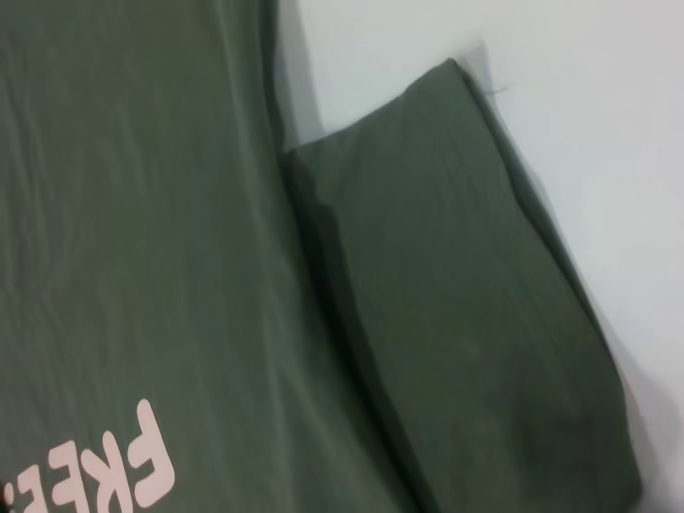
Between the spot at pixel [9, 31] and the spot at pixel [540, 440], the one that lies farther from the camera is the spot at pixel [9, 31].
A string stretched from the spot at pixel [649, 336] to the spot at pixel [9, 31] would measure 432 mm.
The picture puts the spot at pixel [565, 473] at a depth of 194 mm.
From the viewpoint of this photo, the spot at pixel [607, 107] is 190 mm away.
